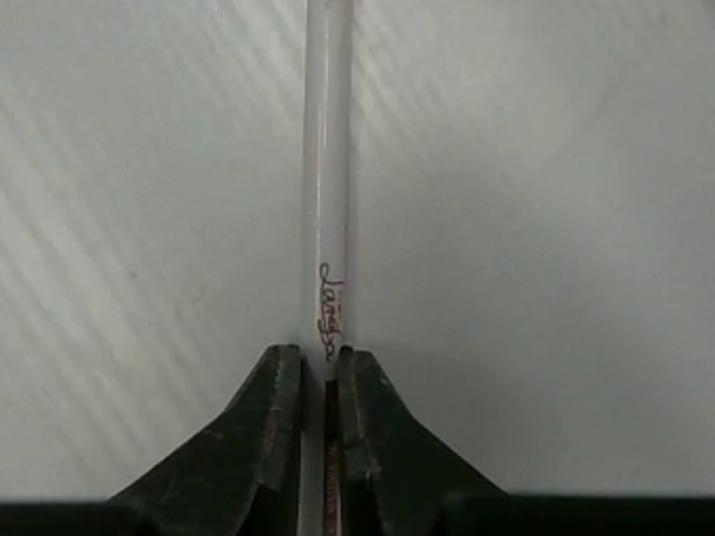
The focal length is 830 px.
Point to the thin white pencil, then give the depth in inches.
(327,171), 6 inches
From this vantage point, how far off is the spot at (150,122)? A rough figure will do.
Around 6 inches.
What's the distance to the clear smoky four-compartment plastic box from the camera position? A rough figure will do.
No clear smoky four-compartment plastic box in view, so I can't say.
